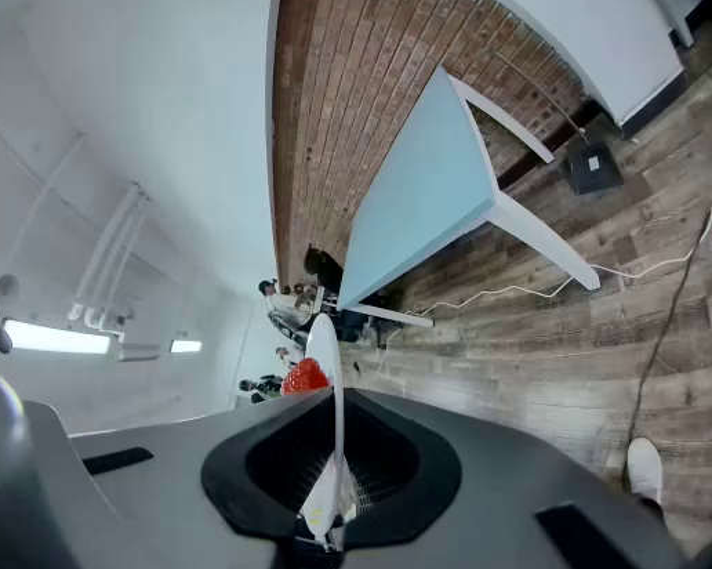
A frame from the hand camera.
Given 0.5 m, is point (485, 357) nearer the camera than that? (yes/no)
No.
What's the distance between point (522, 223) and point (309, 258)?
1.53 m.
Could you estimate how far point (152, 308) is from the camera?
2.28 m.
Find the distance between point (362, 89) and the camera.
0.73 m.
Calculate the distance from point (152, 308) to point (184, 274).
0.89 m.
Is point (184, 274) further away from the camera than point (522, 223)? (yes/no)
Yes.
Give me the range from the camera to point (431, 264).
1.74 m.
Looking at this photo, what's the depth of point (309, 258)?
1.71 m.
